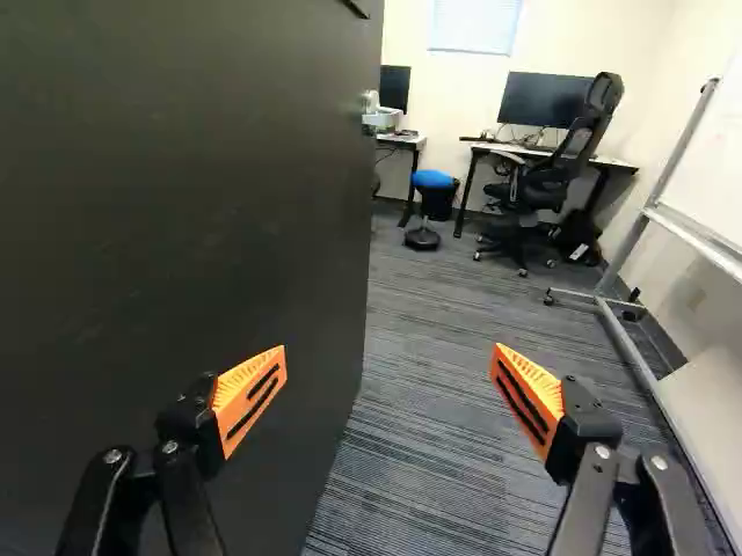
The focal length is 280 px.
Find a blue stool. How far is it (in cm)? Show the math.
Position in the image: (436, 185)
Edge pixels: (427, 249), (436, 170)
Size in pixels = √((436 - 427)² + (249 - 170)²) = 80 px
True size ≈ 62.6 cm
Distance = focal length · true size / size in pixels = 280 · 62.6 / 80 = 219.1 cm
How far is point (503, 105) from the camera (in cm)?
229.8
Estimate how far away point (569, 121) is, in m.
2.224
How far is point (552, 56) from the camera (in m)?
2.213
